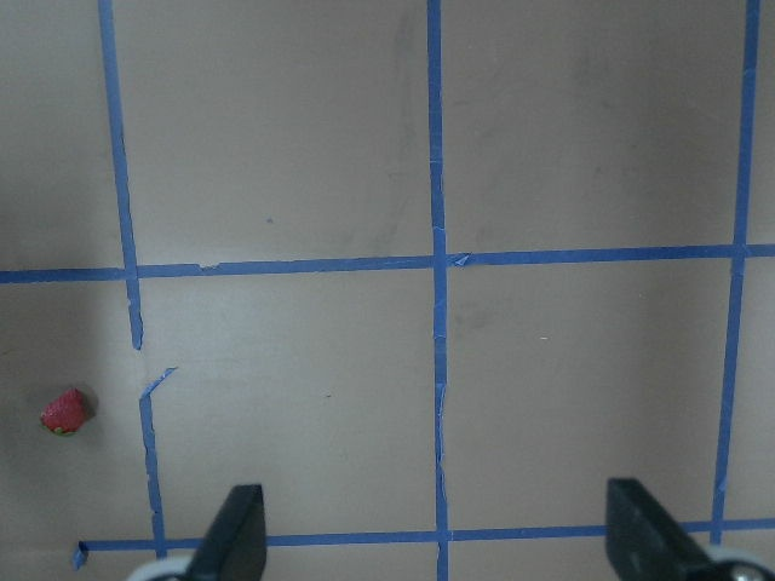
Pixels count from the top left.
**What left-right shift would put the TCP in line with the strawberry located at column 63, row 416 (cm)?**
Left 26.9 centimetres

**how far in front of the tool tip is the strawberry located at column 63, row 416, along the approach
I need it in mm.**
268 millimetres

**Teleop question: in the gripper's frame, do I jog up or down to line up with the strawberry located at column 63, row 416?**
Down

